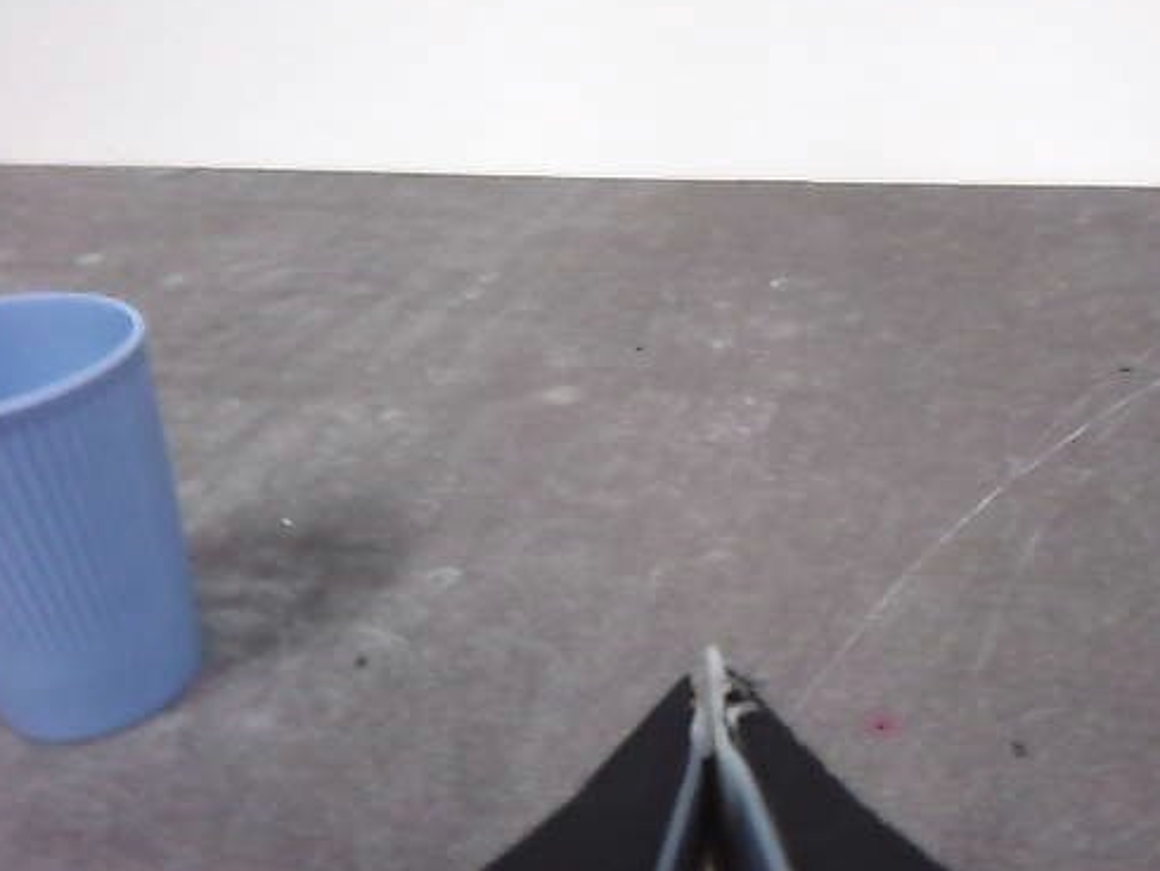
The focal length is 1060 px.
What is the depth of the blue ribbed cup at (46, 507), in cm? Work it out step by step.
Physical size ≈ 12.5 cm
Edge pixels: (10, 297), (87, 737)
Apparent size = √((87 - 10)² + (737 - 297)²) = 447 px
Distance from the camera = focal length × physical size / apparent size = 1060 × 12.5 / 447 = 29.6 cm
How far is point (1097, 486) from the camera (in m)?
0.391
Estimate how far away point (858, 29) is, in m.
0.660
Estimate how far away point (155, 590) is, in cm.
29.6
